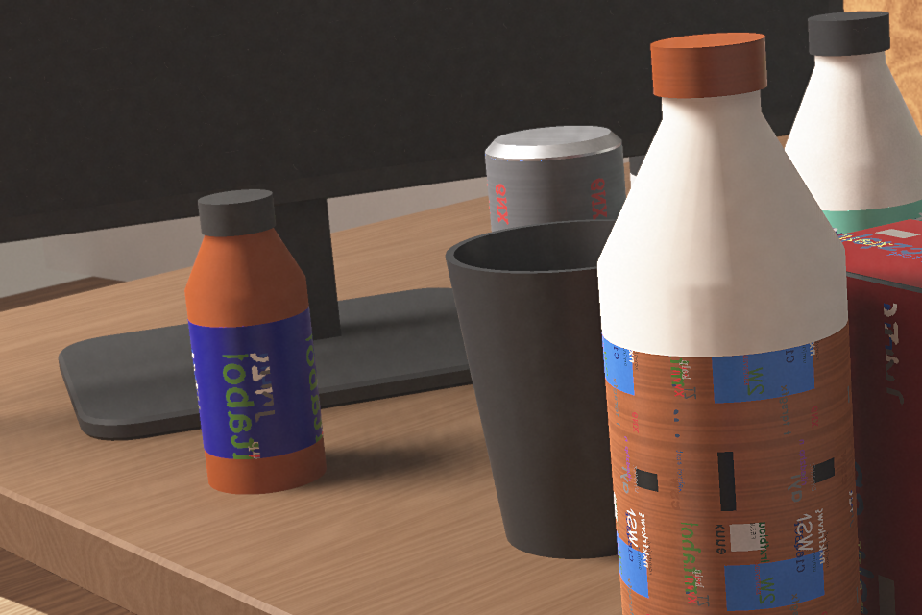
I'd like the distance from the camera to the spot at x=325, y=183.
0.955 m
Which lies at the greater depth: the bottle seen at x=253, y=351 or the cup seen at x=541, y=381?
the bottle
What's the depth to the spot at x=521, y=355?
0.663 m
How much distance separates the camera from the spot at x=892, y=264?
0.554 m
